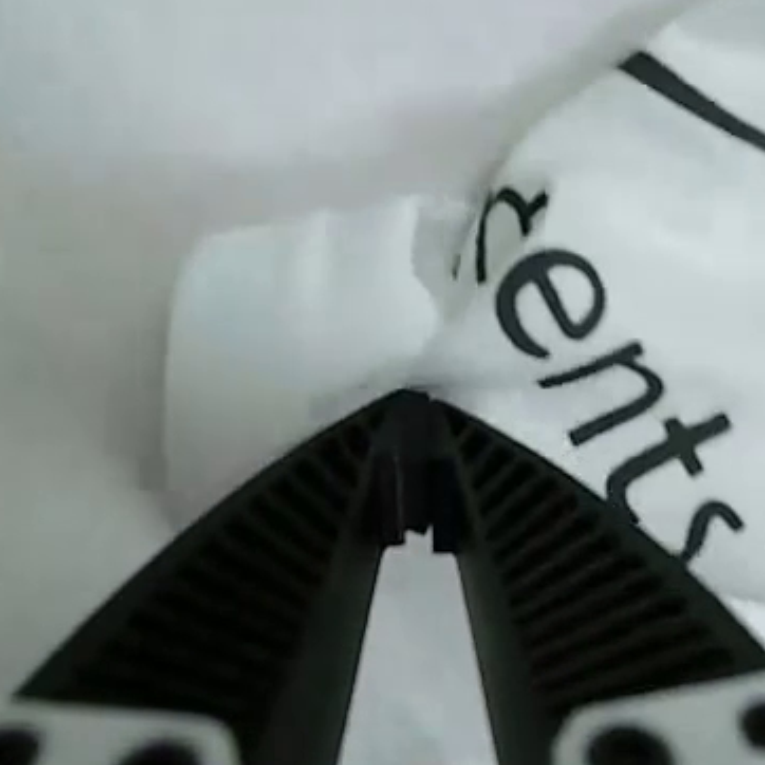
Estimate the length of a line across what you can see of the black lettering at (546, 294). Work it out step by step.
Physical span ≈ 1.3 cm
Endpoints: (526, 256), (568, 336)
Span in the image = sqrt((568 - 526)^2 + (336 - 256)^2) = 90 px
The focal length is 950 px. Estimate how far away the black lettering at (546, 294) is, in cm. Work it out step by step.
Distance from the camera = focal length * physical span / span in the image = 950 * 1.3 / 90 = 13.7 cm
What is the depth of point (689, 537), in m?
0.147
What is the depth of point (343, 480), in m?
0.115
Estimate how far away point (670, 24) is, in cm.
12.8
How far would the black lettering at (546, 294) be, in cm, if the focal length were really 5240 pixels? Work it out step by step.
Distance from the camera = focal length * physical span / span in the image = 5240 * 1.3 / 90 = 75.7 cm
